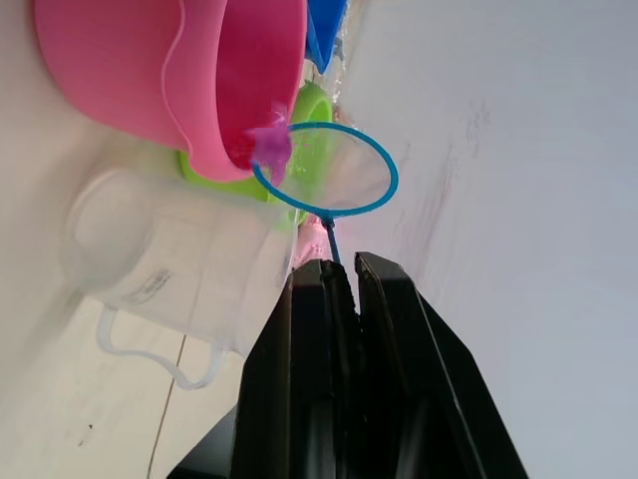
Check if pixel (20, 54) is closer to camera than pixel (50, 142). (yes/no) yes
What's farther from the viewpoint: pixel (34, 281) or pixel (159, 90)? pixel (34, 281)
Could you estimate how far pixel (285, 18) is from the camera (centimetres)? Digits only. 20.8
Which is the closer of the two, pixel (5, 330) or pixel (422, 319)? pixel (422, 319)
